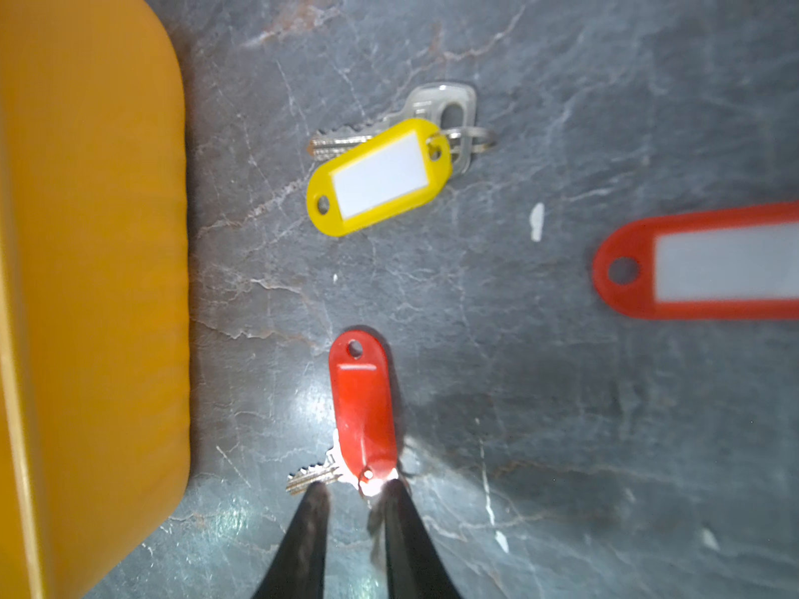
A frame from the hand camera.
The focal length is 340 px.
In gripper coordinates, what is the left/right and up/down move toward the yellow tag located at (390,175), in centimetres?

0.9 centimeters to the right; 7.4 centimeters up

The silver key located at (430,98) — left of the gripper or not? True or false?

False

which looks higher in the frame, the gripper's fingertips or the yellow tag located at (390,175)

The yellow tag located at (390,175)

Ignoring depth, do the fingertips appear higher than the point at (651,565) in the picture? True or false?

True

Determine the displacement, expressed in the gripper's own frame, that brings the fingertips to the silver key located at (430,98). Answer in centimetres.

1.9 centimeters to the right; 9.2 centimeters up; 4.3 centimeters forward

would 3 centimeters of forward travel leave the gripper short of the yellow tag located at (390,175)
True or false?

True

